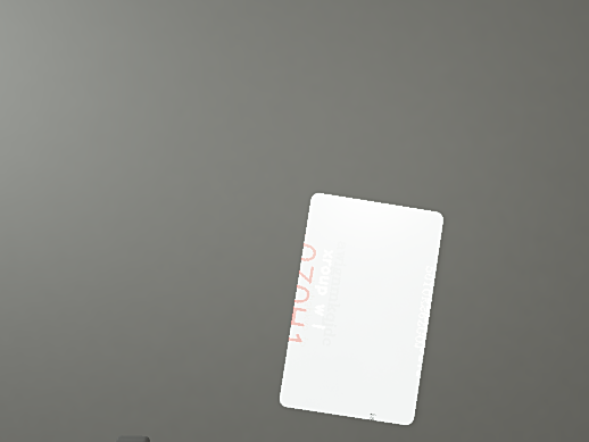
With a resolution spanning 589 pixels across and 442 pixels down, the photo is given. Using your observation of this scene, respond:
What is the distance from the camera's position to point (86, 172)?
0.256m

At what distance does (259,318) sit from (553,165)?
0.135 meters

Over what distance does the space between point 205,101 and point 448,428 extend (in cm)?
16.4

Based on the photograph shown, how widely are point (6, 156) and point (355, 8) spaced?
153 mm

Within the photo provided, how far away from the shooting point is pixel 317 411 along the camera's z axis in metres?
0.250

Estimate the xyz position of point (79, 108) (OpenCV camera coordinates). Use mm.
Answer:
(-86, -45, 258)

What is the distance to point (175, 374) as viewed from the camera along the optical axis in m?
0.251

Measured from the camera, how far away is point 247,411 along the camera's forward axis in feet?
0.820

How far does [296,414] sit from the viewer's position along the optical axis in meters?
0.250

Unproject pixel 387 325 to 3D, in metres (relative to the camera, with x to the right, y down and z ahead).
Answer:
(0.037, 0.042, 0.251)

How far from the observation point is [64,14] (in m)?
0.260

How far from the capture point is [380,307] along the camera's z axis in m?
0.252

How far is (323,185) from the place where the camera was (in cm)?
25.6

